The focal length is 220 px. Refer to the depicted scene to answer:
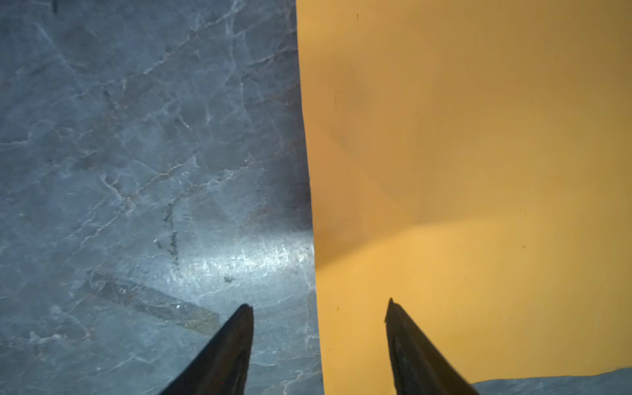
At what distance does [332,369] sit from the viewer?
15.5 cm

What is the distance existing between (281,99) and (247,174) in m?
0.041

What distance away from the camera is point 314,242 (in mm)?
131

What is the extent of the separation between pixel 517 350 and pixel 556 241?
3.18 inches

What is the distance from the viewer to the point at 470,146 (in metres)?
0.120

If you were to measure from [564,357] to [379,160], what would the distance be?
0.662 feet

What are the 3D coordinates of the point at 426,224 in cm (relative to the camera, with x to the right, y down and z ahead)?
(6.3, 1.9, 13.1)

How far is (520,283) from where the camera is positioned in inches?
5.66

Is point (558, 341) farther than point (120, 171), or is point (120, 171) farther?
point (558, 341)

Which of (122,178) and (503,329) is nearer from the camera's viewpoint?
(122,178)

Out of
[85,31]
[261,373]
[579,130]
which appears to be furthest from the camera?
[261,373]

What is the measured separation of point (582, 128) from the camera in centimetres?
12.1

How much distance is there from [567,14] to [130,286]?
0.885 feet

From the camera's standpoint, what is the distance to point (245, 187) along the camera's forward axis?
0.121 meters

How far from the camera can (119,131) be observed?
11.1 centimetres

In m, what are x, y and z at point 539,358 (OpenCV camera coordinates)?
(0.161, 0.116, 0.162)

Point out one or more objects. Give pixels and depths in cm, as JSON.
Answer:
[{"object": "paper", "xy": [479, 136], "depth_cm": 11.9}]

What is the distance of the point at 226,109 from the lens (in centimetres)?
11.1
